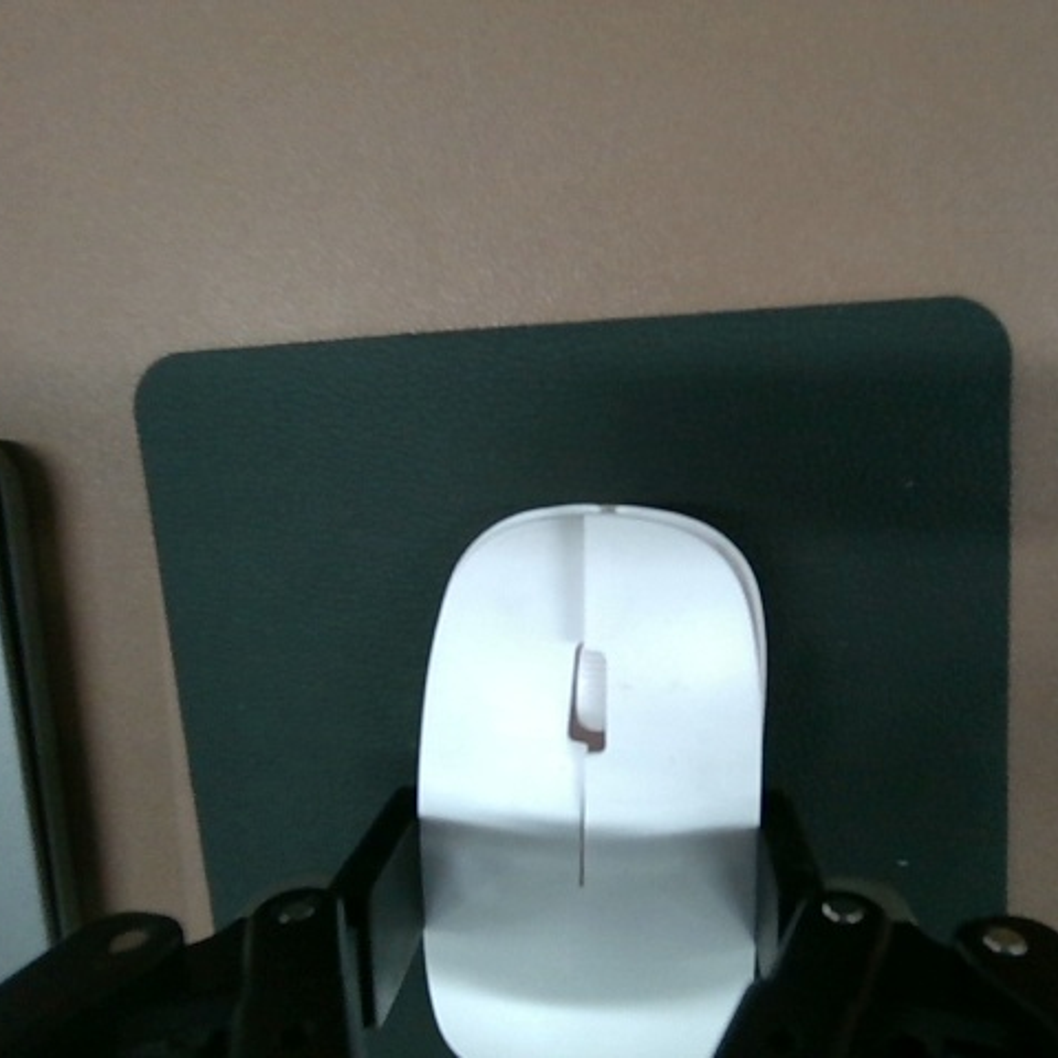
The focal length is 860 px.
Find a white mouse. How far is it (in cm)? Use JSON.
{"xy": [596, 677], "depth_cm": 13.3}
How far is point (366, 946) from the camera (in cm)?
12.0
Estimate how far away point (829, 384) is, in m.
0.153
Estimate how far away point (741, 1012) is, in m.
0.088
